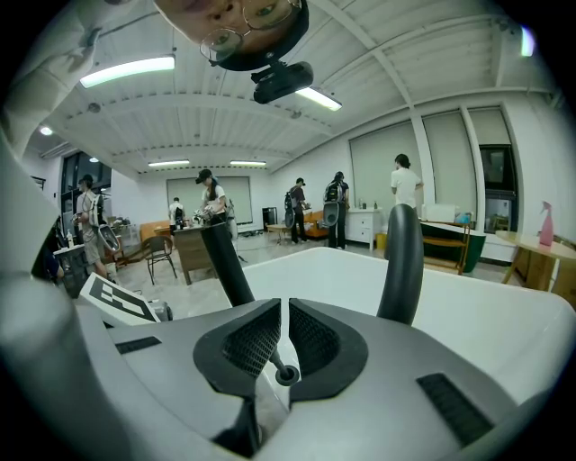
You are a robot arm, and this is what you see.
Input: From where this photo was taken, how far away is the spot at pixel [266, 189]?
Output: ~5.25 m
Input: Distance of the spot at pixel [368, 212] from the lens?
Output: ~2.28 m
Input: Of the spot at pixel [337, 143] and the spot at pixel [192, 176], which lies nearer to the camera?
Output: The spot at pixel [337, 143]
Input: What's the depth to the spot at pixel [258, 256]?
Output: ~2.59 m
Input: Distance from camera to the spot at pixel [328, 117] minus distance to the spot at pixel [193, 229]: what is it?
Output: ~0.86 m
Input: If you stretched a string from the spot at pixel [258, 256] straight to the spot at pixel [337, 143], how long would it be?
Output: ~3.32 m
